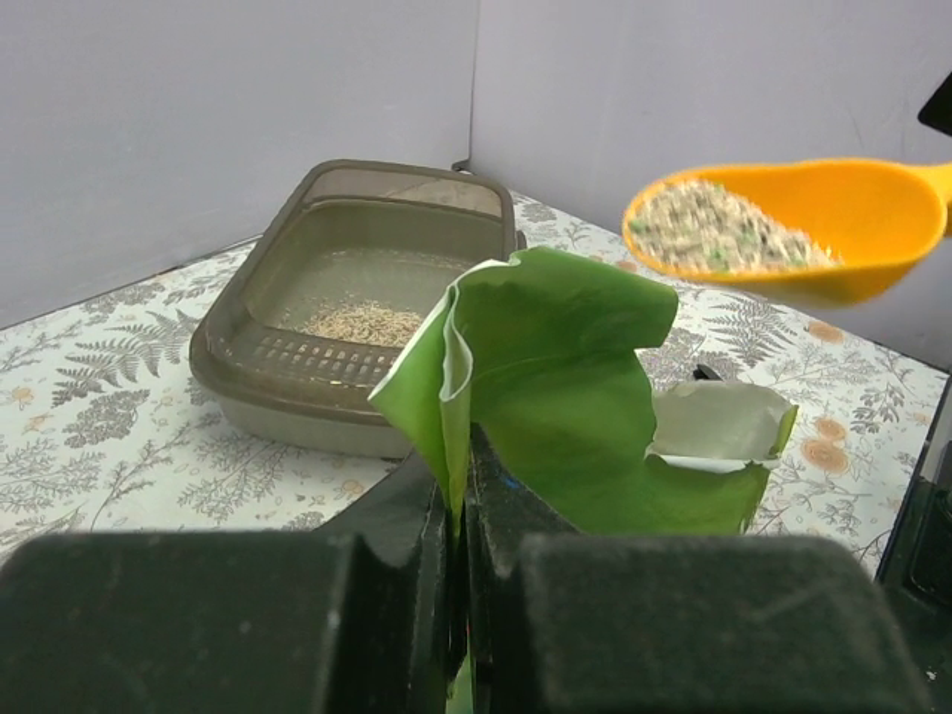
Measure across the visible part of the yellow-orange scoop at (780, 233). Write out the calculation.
Real span ≈ 11.2 cm
Opposite edges: (624, 233), (942, 233)
Apparent span = 942 - 624 = 318 px
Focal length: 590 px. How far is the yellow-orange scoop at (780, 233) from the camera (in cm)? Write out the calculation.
Distance from the camera = focal length × real span / apparent span = 590 × 11.2 / 318 = 20.8 cm
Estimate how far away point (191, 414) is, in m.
0.488
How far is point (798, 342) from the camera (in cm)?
64.1
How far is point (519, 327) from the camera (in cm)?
14.6
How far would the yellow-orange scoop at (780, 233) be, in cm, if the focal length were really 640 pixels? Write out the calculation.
Distance from the camera = focal length × real span / apparent span = 640 × 11.2 / 318 = 22.5 cm
